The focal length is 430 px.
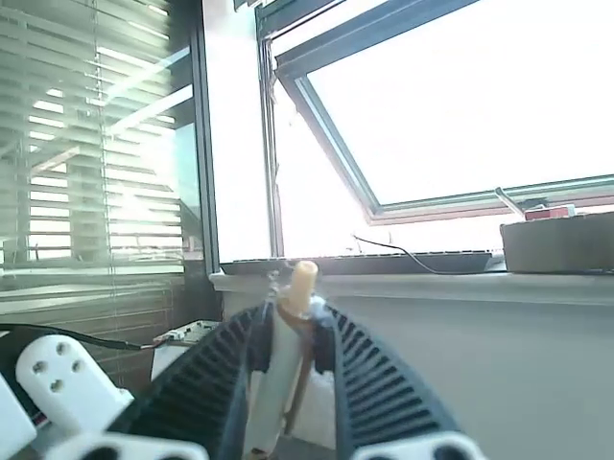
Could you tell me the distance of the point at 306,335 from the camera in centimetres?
12.2

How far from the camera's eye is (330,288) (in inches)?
23.86

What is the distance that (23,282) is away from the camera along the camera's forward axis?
2.077 ft

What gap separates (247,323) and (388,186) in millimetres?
870

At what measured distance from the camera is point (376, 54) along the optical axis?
0.899 m

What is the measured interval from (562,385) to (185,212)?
2.180 ft

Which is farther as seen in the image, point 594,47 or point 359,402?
point 594,47

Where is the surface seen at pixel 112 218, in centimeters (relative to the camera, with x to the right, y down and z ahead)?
(-35.3, -2.0, 74.3)

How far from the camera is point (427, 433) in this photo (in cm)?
8.1

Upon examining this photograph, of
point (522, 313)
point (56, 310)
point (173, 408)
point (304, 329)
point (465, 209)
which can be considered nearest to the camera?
point (173, 408)

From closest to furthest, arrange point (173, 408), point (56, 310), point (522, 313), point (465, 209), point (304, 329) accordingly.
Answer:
point (173, 408) < point (304, 329) < point (522, 313) < point (56, 310) < point (465, 209)

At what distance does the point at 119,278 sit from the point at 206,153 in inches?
10.84

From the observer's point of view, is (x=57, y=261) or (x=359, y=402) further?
(x=57, y=261)

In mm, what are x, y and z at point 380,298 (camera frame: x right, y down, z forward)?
(81, 91, 575)

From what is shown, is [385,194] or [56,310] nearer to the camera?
[56,310]

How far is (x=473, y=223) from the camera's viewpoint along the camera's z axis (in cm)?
84.6

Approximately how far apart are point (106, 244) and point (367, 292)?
1.496 ft

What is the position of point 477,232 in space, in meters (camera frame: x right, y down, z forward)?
(0.306, 0.004, 0.840)

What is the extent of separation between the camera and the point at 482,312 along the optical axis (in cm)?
48.6

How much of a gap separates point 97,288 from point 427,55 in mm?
721

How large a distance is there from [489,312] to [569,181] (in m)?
0.386

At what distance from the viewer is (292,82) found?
3.135 feet

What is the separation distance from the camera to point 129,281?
29.11 inches
